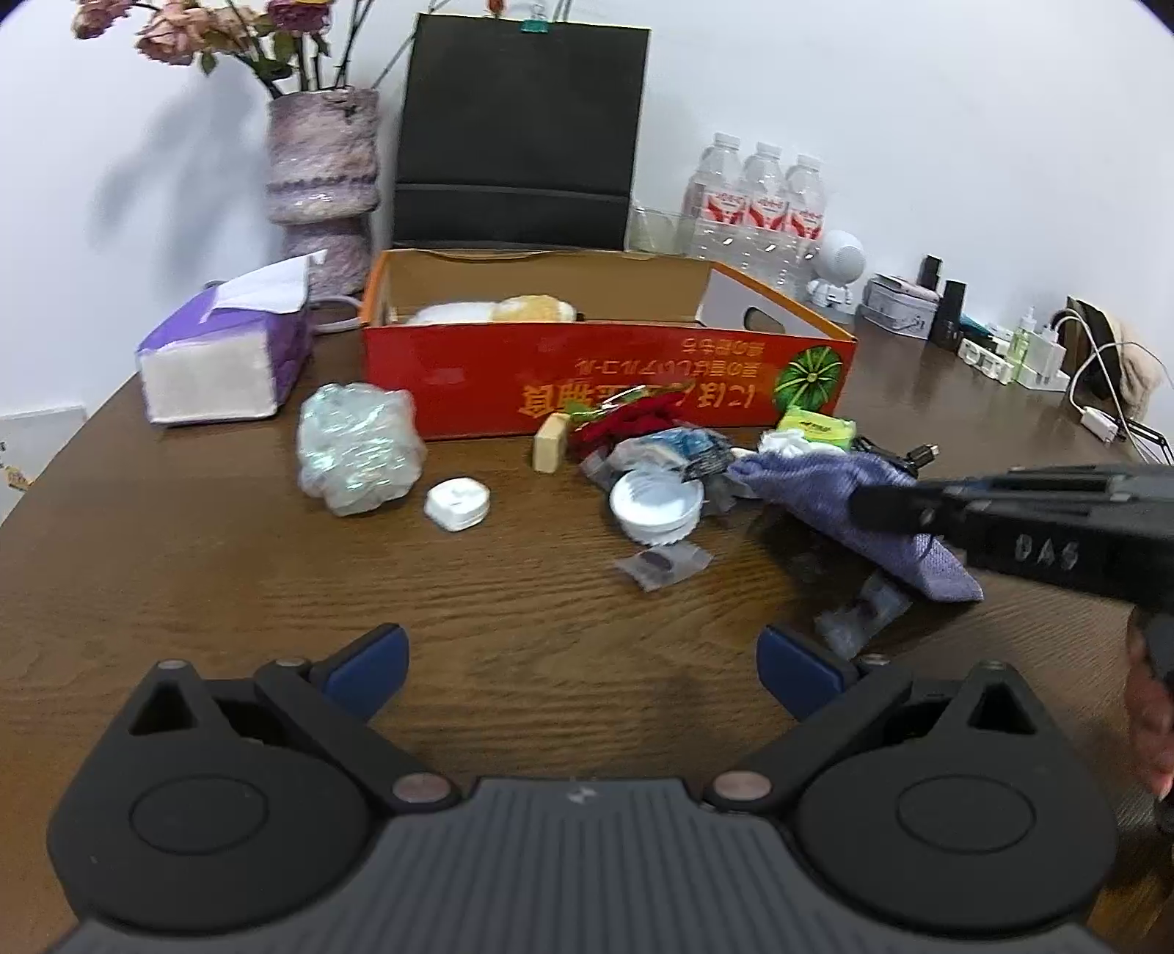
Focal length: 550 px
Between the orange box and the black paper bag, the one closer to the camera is the orange box.
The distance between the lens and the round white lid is 246 mm.
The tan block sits 283 mm from the camera.
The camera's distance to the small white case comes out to 248 mm.
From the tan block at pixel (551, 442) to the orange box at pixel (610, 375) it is 60 mm.
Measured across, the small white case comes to 32 mm.
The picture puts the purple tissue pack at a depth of 277 mm.
